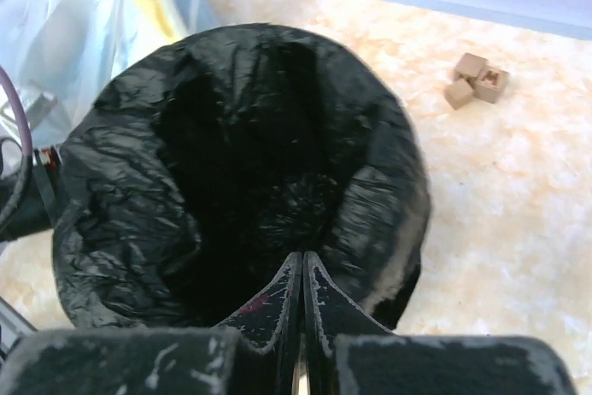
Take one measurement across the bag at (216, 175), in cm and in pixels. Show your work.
Physical size ~ 23.5 cm
Opposite edges: (61, 183), (423, 165)
Apparent size = sqrt((423 - 61)**2 + (183 - 165)**2) = 362 px
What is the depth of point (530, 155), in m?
0.448
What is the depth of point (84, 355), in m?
0.032
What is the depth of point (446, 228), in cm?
44.8
